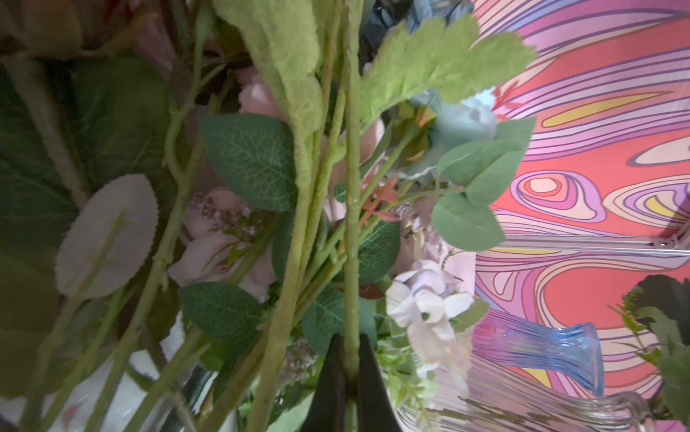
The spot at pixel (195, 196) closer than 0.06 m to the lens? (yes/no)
no
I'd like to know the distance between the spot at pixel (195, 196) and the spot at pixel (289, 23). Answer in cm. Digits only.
7
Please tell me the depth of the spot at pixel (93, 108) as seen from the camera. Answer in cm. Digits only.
9
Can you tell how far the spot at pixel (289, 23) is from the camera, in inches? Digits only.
3
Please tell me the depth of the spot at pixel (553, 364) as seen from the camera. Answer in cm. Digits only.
39
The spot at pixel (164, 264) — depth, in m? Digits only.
0.09
